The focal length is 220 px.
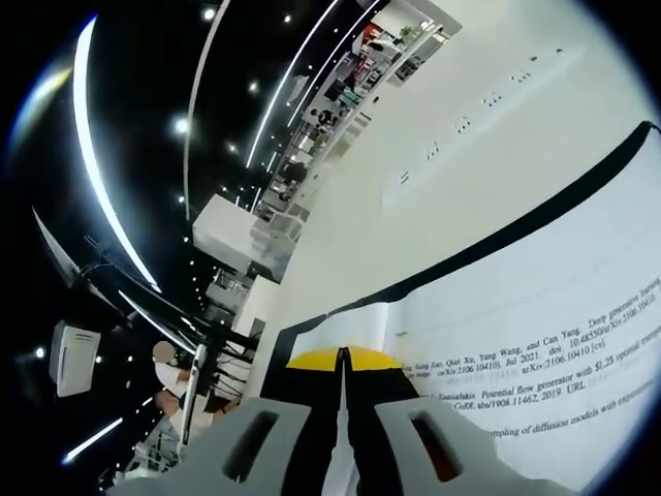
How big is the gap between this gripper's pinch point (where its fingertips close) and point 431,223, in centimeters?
10.2

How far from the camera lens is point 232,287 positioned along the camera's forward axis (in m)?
4.566

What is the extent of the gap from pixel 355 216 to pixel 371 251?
0.337ft

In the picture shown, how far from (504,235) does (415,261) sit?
6.4cm

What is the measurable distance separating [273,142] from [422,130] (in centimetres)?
530.8

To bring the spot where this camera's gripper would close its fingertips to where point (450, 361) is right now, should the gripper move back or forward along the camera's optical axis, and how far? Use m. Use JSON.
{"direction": "back", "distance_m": 0.058}

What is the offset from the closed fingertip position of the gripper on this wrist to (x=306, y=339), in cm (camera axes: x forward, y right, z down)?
(10.2, -4.0, 3.5)

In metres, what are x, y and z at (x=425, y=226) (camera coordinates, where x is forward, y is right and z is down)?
(0.144, 0.060, -0.018)

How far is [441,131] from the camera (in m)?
0.181

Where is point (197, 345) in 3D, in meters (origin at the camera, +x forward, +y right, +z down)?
(0.386, -0.319, 0.210)

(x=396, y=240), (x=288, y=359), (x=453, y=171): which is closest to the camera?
(x=453, y=171)

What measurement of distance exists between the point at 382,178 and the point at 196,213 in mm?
4886

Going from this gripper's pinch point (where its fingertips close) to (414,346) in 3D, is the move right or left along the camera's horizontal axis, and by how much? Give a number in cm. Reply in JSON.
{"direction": "right", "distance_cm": 3.0}

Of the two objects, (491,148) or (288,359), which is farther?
(288,359)

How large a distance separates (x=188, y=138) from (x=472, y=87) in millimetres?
3507

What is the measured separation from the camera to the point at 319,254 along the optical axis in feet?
1.179

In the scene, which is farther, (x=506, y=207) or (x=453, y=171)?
(x=453, y=171)

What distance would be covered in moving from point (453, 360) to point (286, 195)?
15.927ft

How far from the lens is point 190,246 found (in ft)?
13.724

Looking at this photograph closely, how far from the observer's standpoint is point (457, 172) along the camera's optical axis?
13.5 centimetres

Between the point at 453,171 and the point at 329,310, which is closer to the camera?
the point at 453,171

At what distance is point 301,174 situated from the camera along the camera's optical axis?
14.762ft

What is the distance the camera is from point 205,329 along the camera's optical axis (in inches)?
18.44

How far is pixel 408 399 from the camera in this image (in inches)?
2.41

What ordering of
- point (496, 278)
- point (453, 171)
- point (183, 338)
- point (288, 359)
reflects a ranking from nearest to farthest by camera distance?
point (496, 278) < point (453, 171) < point (288, 359) < point (183, 338)

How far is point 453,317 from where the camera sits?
0.254 ft

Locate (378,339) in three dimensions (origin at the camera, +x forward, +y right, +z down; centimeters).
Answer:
(11.4, 2.2, 4.9)
